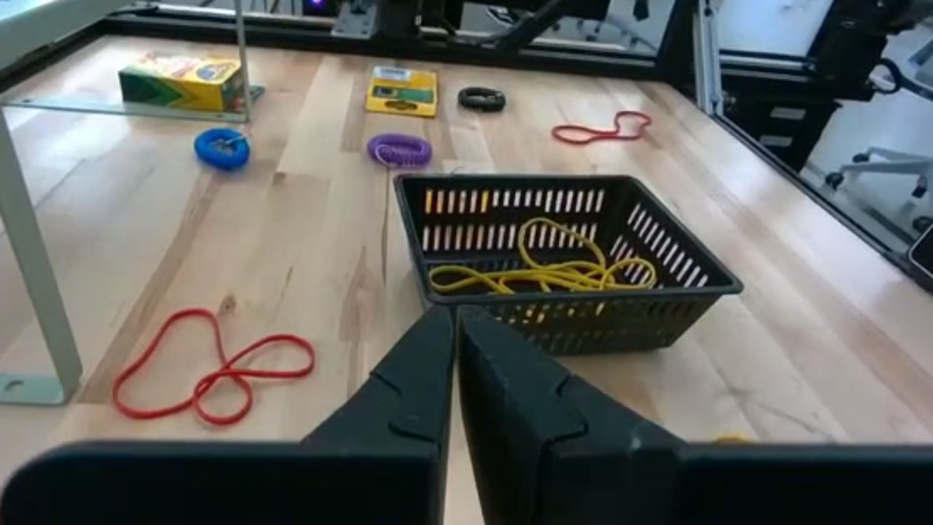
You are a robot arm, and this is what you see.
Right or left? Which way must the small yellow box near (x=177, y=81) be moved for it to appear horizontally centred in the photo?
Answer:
right
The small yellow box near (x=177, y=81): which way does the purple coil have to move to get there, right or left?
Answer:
left
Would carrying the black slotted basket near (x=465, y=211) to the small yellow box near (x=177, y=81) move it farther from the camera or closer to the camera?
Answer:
farther
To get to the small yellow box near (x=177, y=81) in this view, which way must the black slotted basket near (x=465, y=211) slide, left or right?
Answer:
left
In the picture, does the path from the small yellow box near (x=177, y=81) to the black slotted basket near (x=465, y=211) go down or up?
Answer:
down
